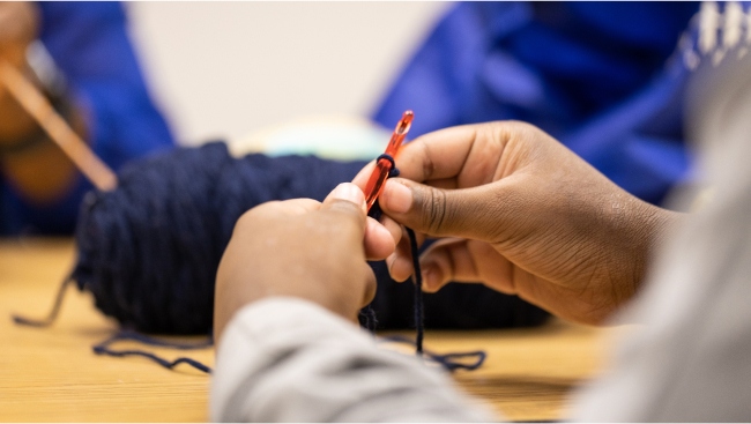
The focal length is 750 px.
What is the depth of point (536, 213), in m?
0.369
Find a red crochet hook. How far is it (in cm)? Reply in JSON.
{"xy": [385, 162], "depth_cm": 36.1}
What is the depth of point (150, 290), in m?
0.457
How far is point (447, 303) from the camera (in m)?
0.490
